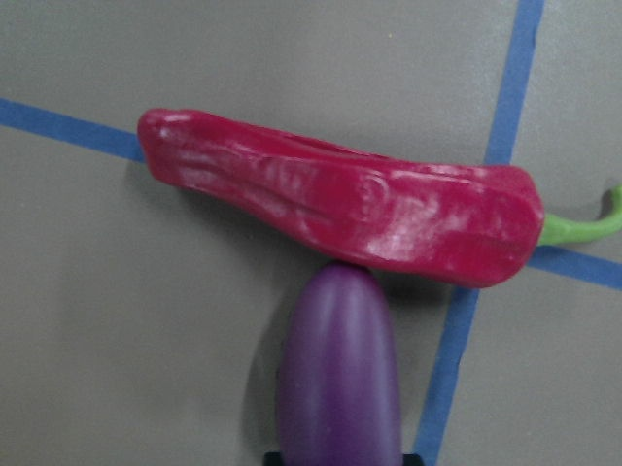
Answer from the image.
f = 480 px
Next, the distance between the surface at (x=201, y=252) and the surface at (x=473, y=71). Give it in centimeters. Tell me briefly.
The surface at (x=201, y=252) and the surface at (x=473, y=71) sit about 13 centimeters from each other.
Is the surface at (x=201, y=252) at a shallower depth than the surface at (x=379, y=319)? Write 1 for yes and 0 for no.
0
does the surface at (x=169, y=391) sit further than 28 centimeters away from the lens
Write 1 for yes and 0 for no.
0
Estimate the real-world distance between the surface at (x=379, y=319) and the surface at (x=480, y=145). Give it in centimeters. Tell me briefly.
The real-world distance between the surface at (x=379, y=319) and the surface at (x=480, y=145) is approximately 8 centimeters.
